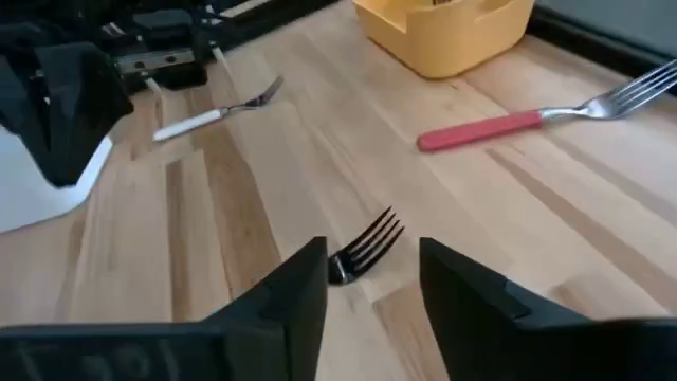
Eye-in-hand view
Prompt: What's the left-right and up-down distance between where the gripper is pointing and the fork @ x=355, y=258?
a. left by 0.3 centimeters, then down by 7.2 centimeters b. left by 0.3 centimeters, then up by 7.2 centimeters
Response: a.

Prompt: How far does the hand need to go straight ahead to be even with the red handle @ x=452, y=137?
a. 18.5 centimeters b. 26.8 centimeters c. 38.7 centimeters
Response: a.

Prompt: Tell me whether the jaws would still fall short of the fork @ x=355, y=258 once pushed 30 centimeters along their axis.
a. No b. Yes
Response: a.

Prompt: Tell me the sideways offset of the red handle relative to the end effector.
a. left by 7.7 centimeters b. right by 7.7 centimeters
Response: b.

